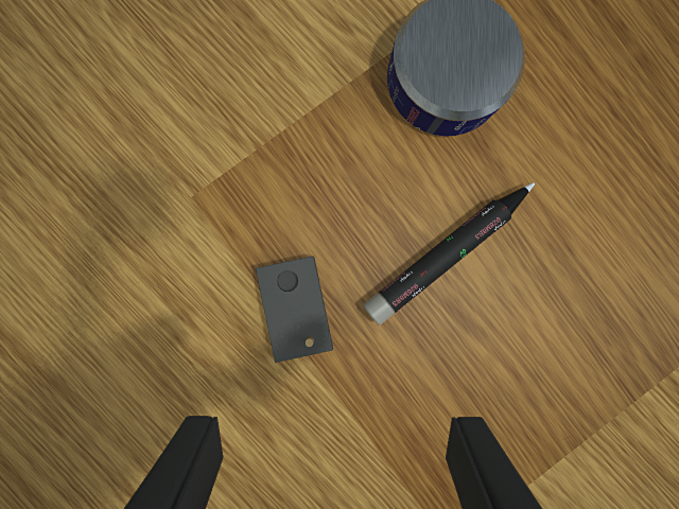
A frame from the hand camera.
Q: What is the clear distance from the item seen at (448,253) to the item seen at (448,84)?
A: 5.1 centimetres.
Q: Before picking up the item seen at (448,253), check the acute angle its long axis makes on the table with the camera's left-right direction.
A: 39°.
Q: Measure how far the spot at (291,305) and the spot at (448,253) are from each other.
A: 11.0 centimetres.
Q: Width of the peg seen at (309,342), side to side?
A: 0.5 centimetres.
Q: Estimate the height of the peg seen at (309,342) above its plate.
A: 0.7 centimetres.
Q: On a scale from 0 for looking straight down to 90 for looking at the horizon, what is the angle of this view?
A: 2°.
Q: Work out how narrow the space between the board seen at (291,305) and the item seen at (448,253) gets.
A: 2.6 centimetres.
